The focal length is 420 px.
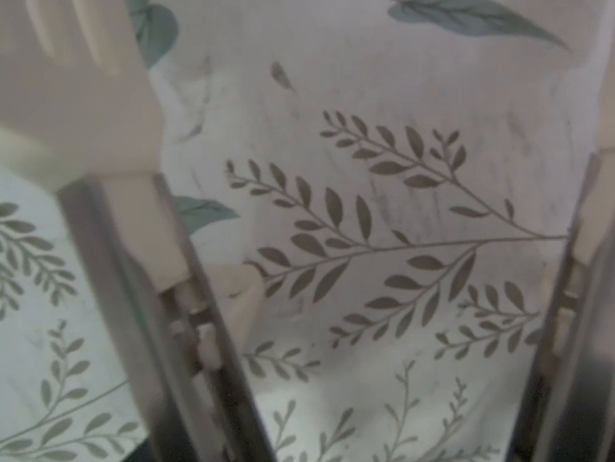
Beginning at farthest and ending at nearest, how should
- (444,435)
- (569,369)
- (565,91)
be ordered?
(444,435) > (565,91) > (569,369)

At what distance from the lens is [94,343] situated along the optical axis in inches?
4.68

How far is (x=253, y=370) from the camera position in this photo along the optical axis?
4.38 inches

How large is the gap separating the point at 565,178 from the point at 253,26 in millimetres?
80

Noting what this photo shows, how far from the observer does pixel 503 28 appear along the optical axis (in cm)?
8.4

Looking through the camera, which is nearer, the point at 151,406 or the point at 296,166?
the point at 151,406

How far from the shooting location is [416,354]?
10.2 cm

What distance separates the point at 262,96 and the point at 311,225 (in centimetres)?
3.1

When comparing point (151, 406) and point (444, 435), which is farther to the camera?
point (444, 435)

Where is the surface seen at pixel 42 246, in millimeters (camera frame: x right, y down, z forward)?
(-62, 3, 117)

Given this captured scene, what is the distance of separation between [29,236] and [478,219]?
10.9 centimetres

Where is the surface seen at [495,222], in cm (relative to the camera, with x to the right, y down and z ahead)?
(4.5, -0.2, 9.2)

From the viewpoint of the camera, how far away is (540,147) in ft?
0.284

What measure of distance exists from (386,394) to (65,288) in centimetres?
8.3

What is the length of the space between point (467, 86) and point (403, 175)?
2.5 centimetres

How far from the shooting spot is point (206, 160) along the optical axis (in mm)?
105

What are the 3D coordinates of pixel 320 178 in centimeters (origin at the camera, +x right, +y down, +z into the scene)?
(0.4, -1.2, 9.9)

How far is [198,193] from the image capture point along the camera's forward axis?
0.107 m

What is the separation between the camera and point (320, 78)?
0.096 meters

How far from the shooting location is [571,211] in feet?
0.287

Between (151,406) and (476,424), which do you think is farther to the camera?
(476,424)

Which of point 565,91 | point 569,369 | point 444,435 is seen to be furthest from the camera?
point 444,435

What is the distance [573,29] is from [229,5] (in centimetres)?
7.9
